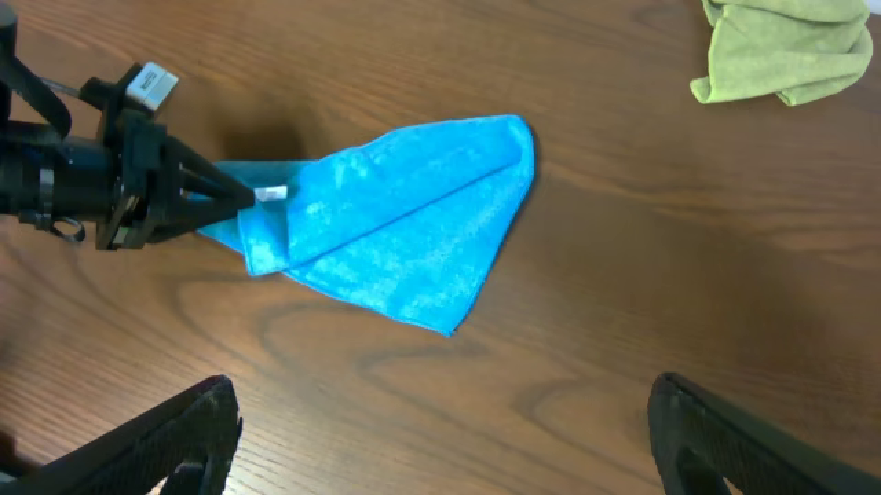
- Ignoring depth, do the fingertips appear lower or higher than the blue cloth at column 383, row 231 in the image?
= lower
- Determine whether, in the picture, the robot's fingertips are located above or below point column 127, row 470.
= above
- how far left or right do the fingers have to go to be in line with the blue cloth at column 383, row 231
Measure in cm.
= left by 5.2
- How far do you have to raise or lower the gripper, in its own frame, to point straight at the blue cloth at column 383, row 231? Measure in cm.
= down by 9.0
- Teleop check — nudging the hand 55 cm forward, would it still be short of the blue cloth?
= no
